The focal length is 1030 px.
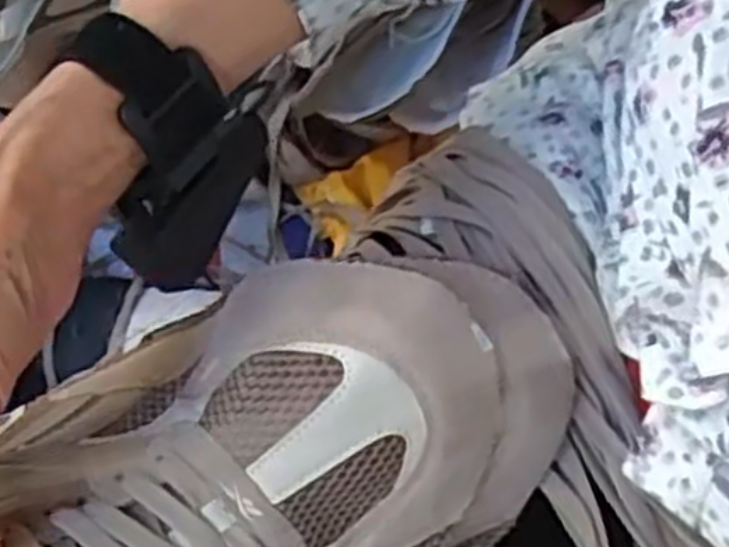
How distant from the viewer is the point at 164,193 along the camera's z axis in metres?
0.353

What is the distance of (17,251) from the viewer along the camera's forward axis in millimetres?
288

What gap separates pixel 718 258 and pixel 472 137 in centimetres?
15.7

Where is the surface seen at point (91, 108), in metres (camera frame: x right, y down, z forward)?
(-0.084, -0.051, 0.308)

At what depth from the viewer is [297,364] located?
0.329 m

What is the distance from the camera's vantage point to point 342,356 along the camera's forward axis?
0.326 m

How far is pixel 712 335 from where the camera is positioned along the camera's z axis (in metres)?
0.306

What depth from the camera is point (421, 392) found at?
0.324m

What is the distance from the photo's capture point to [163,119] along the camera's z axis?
1.055ft

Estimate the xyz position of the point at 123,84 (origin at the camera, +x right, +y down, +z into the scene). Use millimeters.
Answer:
(-75, -59, 314)

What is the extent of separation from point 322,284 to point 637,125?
110mm

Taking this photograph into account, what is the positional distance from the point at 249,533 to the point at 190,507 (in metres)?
0.021

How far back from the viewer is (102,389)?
0.373 metres

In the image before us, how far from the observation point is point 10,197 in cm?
29.1

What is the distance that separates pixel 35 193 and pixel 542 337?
179mm

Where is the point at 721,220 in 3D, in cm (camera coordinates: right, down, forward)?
(9.5, -1.4, 30.3)
